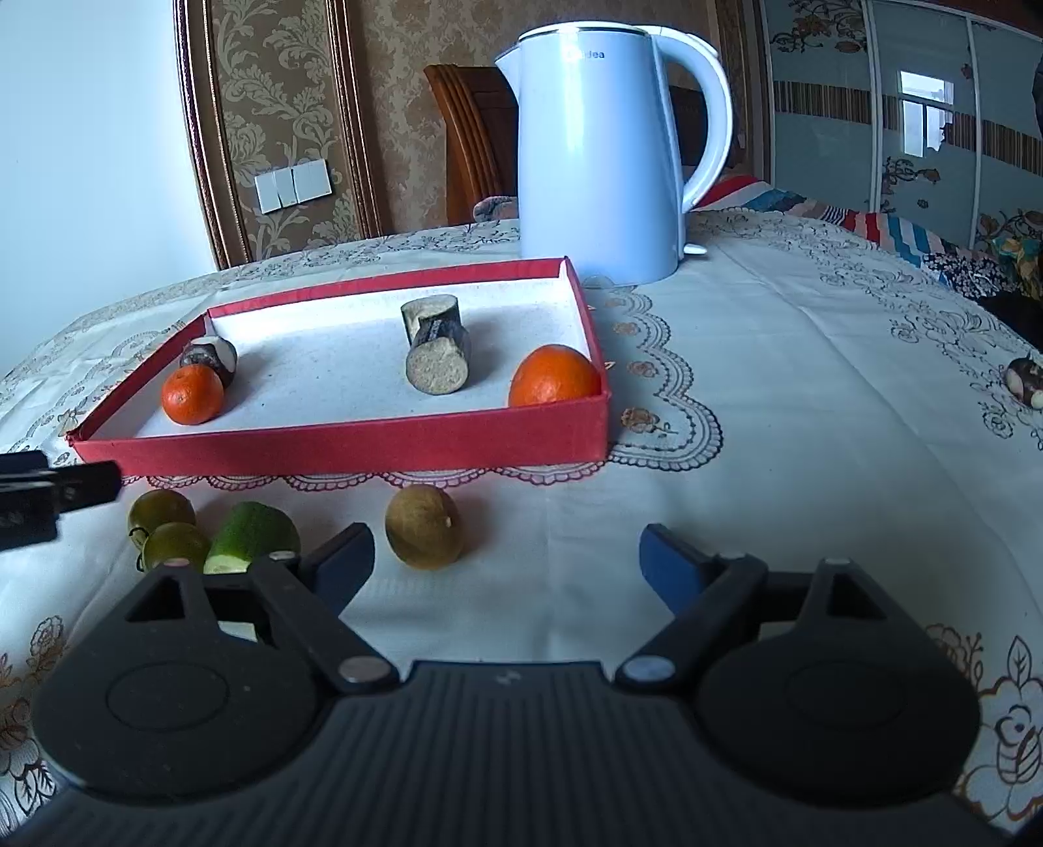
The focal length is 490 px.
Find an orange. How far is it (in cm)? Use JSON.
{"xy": [555, 372], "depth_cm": 20.2}
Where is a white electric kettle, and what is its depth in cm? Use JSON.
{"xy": [606, 198], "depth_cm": 36.8}
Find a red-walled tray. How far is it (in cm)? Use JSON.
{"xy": [320, 395], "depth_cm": 28.2}
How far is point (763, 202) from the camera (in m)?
1.549
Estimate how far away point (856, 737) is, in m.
0.035
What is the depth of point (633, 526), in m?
0.176
